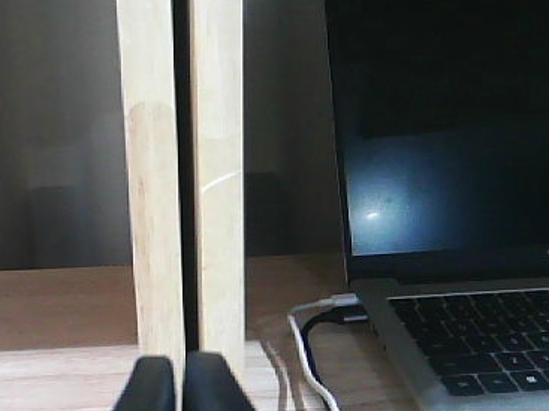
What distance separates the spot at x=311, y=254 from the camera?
It's roughly 63.0cm from the lens.
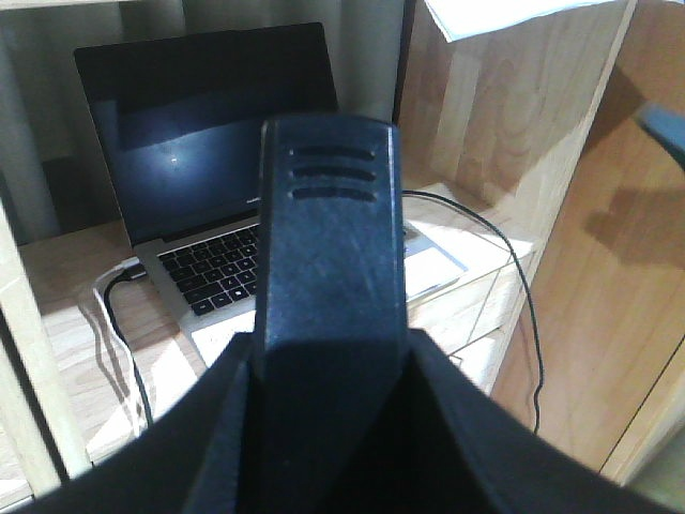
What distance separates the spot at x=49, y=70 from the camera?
It's roughly 61.2cm from the lens.
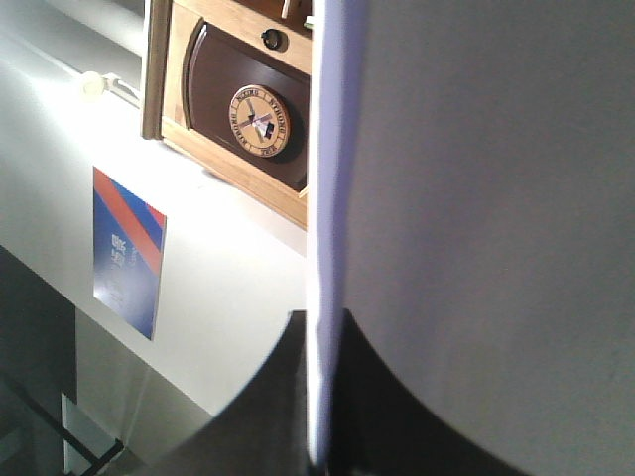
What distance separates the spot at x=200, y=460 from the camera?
It's roughly 6.1cm from the lens.
